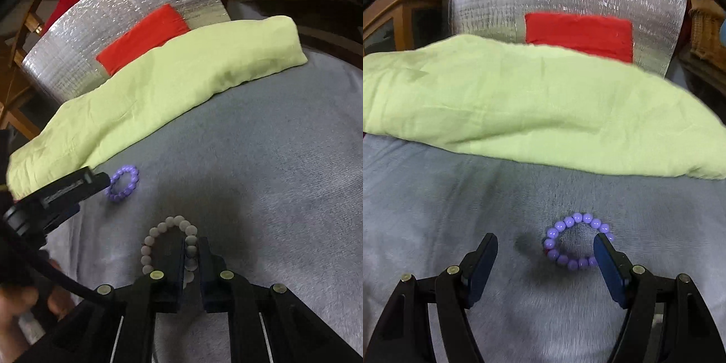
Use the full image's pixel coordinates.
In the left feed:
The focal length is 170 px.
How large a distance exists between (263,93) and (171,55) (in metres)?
0.18

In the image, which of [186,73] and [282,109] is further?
[186,73]

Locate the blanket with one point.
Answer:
[311,167]

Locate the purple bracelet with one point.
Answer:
[124, 187]

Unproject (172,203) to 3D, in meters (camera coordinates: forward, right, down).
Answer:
(0.171, -0.009, 0.022)

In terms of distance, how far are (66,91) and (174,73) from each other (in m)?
0.83

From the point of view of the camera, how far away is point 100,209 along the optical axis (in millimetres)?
232

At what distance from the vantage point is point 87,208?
0.833ft

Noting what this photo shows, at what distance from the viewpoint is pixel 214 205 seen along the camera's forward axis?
14.8 cm

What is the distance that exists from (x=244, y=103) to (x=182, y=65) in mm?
124

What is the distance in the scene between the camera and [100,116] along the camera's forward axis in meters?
0.28

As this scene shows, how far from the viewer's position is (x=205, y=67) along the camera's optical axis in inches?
8.64

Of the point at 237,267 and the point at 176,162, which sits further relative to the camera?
the point at 176,162

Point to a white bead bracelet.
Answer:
[171, 223]

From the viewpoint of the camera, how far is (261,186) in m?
0.14

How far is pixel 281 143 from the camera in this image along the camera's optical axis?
0.488 feet

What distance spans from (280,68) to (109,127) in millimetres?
320

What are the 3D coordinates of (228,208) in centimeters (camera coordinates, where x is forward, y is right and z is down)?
(13.9, 4.0, 2.3)

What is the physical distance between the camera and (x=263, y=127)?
0.17 m

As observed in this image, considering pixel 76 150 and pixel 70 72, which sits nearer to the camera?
pixel 76 150
